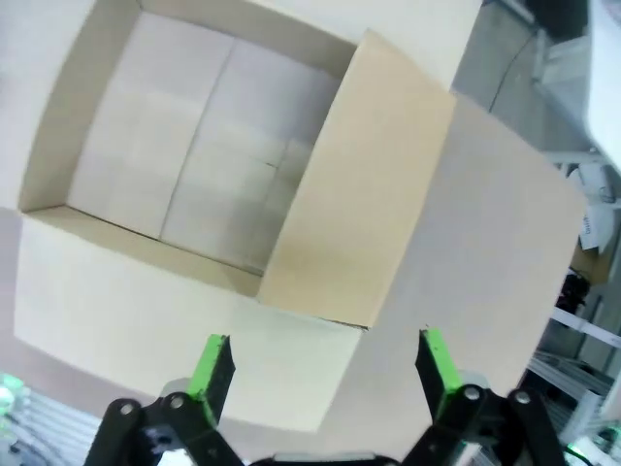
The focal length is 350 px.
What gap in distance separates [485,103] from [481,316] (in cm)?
125.0

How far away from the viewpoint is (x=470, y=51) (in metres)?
1.297

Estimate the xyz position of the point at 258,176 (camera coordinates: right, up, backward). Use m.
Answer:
(-0.058, 0.070, -0.376)

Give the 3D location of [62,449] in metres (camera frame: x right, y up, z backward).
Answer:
(-0.545, -0.456, -0.527)

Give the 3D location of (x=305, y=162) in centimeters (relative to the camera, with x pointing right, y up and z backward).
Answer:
(-0.7, 8.6, -38.3)

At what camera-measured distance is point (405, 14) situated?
0.272 meters

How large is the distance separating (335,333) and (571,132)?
1.959m

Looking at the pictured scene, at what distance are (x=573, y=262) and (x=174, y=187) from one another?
194.2 cm

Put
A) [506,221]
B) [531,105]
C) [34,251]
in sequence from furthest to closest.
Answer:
1. [531,105]
2. [506,221]
3. [34,251]

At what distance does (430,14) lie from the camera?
10.78 inches

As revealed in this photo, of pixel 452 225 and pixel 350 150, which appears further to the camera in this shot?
pixel 452 225

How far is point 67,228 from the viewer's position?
10.50 inches

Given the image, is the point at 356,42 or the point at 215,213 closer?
the point at 356,42

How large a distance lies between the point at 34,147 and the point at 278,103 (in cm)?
25.8

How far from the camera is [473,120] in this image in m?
0.424

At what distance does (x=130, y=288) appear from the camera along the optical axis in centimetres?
27.7

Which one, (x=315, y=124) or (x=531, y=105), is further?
(x=531, y=105)

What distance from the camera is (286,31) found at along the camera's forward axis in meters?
0.298

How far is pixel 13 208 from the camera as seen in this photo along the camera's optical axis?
23.2 cm

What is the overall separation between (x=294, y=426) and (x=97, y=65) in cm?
43.1

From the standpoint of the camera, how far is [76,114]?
281 millimetres

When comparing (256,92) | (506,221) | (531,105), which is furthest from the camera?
(531,105)

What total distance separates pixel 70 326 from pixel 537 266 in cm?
64.0
